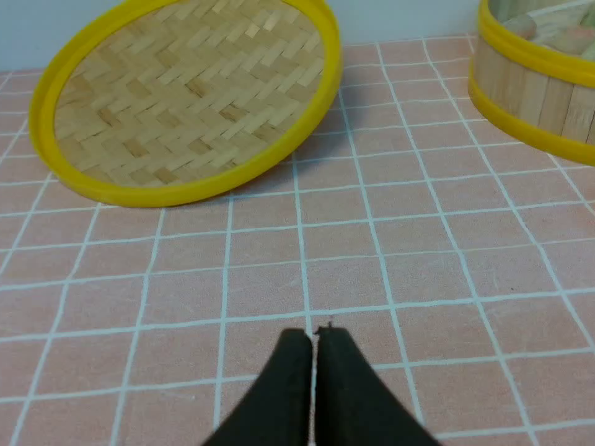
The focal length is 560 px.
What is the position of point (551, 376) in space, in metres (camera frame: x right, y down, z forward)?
(0.121, 0.073, 0.266)

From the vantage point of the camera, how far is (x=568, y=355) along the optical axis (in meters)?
0.276

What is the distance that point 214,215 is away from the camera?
376 mm

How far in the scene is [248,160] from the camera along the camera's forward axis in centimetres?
38.0

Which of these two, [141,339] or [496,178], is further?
[496,178]

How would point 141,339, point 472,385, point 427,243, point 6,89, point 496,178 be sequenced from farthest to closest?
point 6,89 > point 496,178 > point 427,243 > point 141,339 > point 472,385

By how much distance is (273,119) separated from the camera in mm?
406

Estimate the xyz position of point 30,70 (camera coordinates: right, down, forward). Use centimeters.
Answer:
(-27.6, -15.8, 58.6)

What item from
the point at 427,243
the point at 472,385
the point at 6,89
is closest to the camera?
the point at 472,385

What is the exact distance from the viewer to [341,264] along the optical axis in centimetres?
33.3

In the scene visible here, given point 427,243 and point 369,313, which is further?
point 427,243

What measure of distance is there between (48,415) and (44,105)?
0.875 feet

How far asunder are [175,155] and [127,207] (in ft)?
0.167

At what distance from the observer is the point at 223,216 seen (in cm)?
37.5

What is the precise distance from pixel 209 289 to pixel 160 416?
0.270 feet

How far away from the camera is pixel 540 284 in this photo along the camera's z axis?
0.314 meters

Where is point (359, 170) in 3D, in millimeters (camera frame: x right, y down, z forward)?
(45, -38, 411)

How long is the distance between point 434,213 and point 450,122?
0.409 ft

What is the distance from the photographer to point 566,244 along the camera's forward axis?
1.109ft

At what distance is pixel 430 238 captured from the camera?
0.349m

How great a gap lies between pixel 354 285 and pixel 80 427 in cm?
15.7

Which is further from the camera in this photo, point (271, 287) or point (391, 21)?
point (391, 21)

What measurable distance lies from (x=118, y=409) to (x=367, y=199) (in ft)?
0.678
